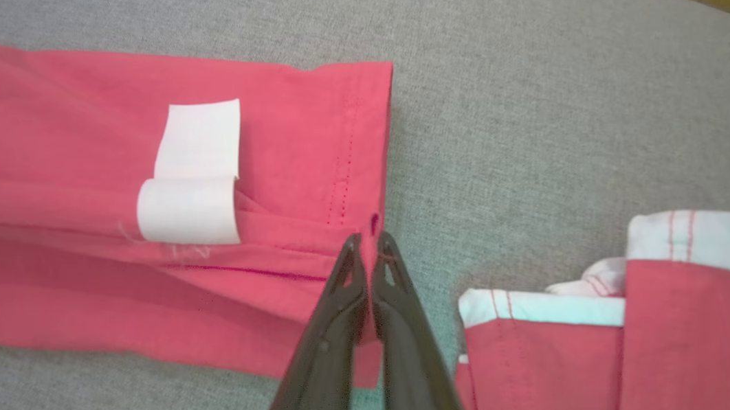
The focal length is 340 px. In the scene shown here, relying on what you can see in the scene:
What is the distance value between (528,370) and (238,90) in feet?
0.506

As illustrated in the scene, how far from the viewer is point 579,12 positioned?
18.8cm

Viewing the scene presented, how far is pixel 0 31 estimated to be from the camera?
0.166 metres

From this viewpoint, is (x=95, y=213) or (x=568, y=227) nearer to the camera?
(x=95, y=213)

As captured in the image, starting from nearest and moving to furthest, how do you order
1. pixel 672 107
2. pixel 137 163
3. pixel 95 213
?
pixel 95 213 → pixel 137 163 → pixel 672 107

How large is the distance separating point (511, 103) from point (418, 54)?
0.163 ft

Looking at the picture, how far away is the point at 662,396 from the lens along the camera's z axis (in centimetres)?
8.8

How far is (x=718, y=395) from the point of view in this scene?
3.35 inches

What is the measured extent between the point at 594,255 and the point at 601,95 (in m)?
0.082

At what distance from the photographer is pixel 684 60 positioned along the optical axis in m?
0.180

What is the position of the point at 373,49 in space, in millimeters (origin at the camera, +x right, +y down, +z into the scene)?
(4, -75, 166)

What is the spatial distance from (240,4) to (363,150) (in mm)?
113

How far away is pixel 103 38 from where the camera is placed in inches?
6.43

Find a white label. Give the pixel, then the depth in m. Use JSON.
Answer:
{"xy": [191, 175], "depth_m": 0.117}

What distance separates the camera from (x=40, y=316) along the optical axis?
11.8 centimetres

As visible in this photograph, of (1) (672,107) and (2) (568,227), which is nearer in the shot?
(2) (568,227)

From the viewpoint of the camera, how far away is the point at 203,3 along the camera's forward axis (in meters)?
0.174

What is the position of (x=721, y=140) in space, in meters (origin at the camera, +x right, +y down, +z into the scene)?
(0.175, -0.032, 0.159)
